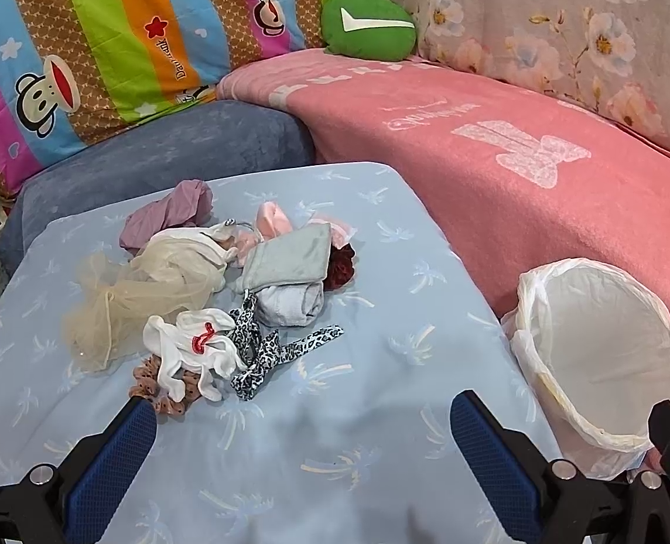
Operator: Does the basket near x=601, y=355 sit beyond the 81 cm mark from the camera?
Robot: No
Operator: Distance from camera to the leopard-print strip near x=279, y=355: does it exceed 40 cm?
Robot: No
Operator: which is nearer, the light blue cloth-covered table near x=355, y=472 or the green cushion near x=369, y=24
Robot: light blue cloth-covered table
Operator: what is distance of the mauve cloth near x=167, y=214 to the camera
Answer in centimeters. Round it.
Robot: 39
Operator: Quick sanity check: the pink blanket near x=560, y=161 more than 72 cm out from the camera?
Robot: No
